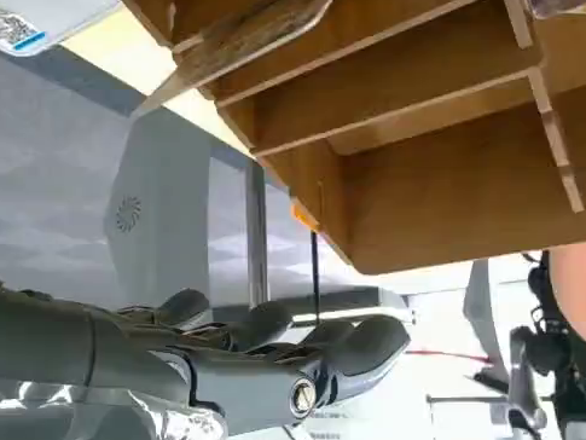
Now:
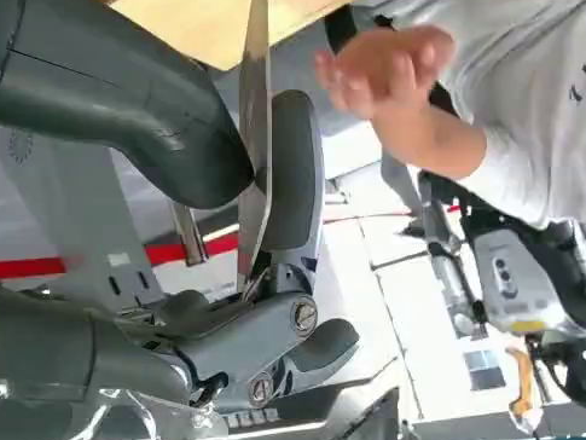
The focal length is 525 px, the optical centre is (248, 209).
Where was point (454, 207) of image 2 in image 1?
[548, 379]
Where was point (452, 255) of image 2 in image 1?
[534, 431]
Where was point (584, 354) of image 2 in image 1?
out of view
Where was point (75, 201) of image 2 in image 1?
[165, 282]
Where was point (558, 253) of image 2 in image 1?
out of view
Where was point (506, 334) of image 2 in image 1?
out of view
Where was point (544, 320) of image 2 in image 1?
out of view
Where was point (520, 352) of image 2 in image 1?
out of view
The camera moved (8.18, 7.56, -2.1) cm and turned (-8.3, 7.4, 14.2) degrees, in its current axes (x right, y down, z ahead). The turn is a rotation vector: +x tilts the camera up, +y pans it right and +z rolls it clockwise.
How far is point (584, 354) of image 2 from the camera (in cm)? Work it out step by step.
In image 1: out of view, so can't triangulate
Depth by eye ~ 167.4 cm
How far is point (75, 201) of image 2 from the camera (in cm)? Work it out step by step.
In image 1: (165, 282)
Lens distortion: small
Corrected for the turn = (165, 282) rotated by (8.3, -7.4, -14.2) degrees = (107, 234)
Disparity in y = 234 - 201 = 33 px
Pixels from centre = 234 - 209 = 25 px
Depth = (focal length * move down - pixels from centre * move ahead) / disparity = (525 * 7.56 - 25 * (-2.1)) / 33 = (3969 - (-52.5)) / 33 = 4021.5 / 33 = 121.9 cm
